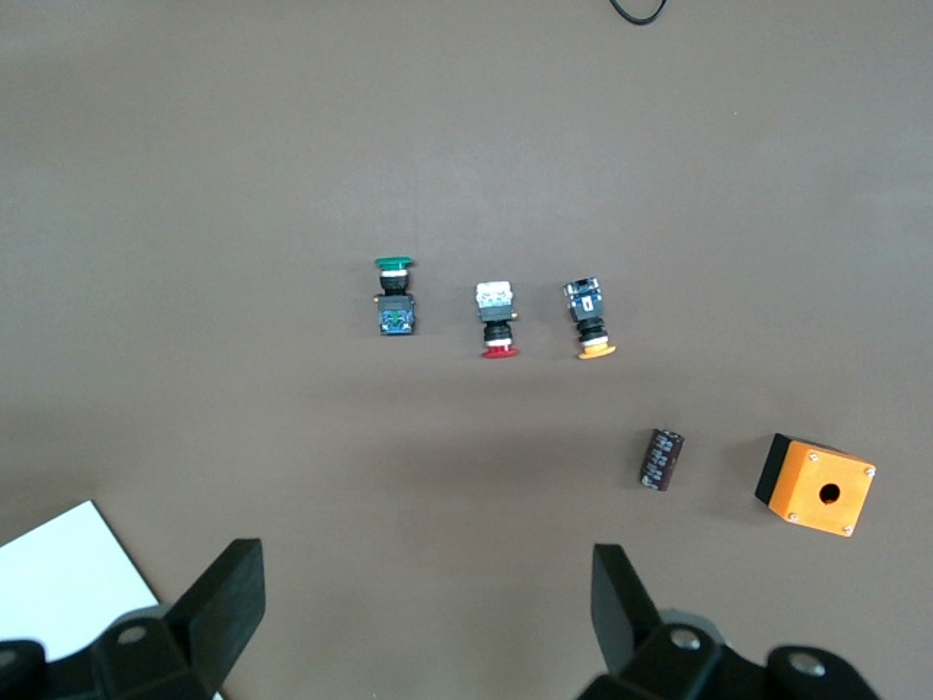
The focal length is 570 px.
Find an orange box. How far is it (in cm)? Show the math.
Position in the image: (814, 484)
Edge pixels: (801, 524), (827, 447)
Size in pixels = sqrt((827 - 801)^2 + (524 - 447)^2) = 81 px
Actual size ≈ 8.2 cm
Distance from the camera = focal length * actual size / size in pixels = 570 * 8.2 / 81 = 57.7 cm
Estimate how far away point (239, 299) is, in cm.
60.4
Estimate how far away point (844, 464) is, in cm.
55.6
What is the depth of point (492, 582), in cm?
64.3
